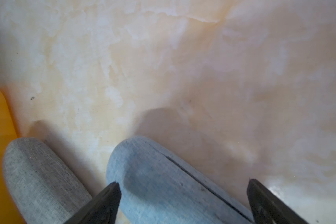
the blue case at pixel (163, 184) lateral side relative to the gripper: left
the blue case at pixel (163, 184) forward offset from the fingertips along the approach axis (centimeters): 0.5
